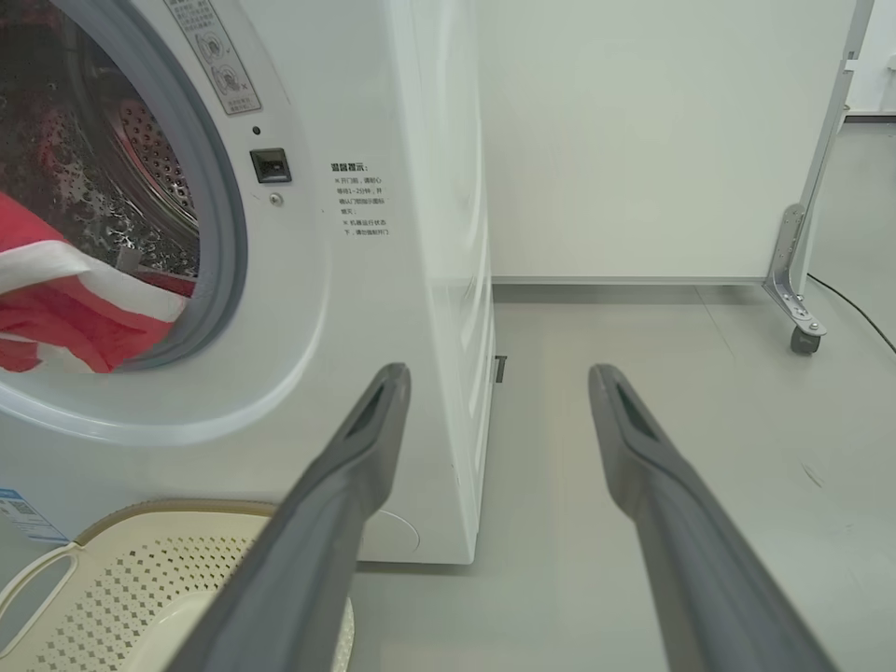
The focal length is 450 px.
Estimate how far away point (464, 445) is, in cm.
46.7
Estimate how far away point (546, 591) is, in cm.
52.2
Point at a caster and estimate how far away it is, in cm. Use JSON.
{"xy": [803, 343], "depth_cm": 81.9}
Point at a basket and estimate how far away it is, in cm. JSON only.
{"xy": [156, 556], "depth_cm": 48.9}
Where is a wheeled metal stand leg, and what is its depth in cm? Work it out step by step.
Location: (777, 283)
Edges: (781, 227), (802, 353)
Span in pixels = √((802 - 781)² + (353 - 227)²) = 128 px
Physical span ≈ 25.2 cm
Distance = focal length · physical span / span in pixels = 450 · 25.2 / 128 = 88.6 cm
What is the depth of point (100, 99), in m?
0.606
